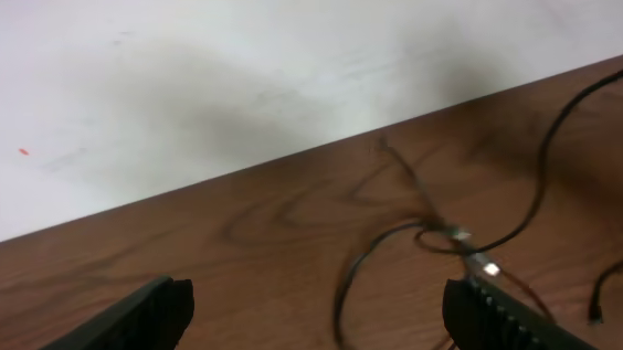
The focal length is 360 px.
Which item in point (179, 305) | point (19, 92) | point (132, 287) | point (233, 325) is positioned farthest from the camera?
point (132, 287)

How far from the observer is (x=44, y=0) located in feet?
0.963

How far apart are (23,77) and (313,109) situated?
32.7cm

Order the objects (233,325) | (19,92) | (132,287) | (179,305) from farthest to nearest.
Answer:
(132,287), (233,325), (19,92), (179,305)

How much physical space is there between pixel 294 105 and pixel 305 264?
0.222 meters

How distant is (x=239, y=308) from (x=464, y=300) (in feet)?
1.444

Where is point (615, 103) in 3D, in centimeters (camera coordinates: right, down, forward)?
(53.3, -12.6, 60.7)

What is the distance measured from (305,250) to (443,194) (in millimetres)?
226

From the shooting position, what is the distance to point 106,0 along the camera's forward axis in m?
0.307

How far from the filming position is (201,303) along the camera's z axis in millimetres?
490

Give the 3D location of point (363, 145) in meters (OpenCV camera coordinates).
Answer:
(0.088, -0.050, 0.596)

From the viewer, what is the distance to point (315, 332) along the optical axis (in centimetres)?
46.2

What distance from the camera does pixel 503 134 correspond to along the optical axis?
590 millimetres

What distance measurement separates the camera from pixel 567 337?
6.1 cm

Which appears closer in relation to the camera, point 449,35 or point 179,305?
point 179,305

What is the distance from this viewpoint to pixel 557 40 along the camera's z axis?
1.835 feet

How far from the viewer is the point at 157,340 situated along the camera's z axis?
8.5cm

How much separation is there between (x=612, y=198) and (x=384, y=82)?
38.5cm

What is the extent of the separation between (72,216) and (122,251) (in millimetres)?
103

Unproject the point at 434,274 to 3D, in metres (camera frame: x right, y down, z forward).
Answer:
(0.168, 0.136, 0.487)

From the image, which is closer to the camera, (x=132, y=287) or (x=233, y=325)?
(x=233, y=325)

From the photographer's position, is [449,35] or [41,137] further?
[449,35]

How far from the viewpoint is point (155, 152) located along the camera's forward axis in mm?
492
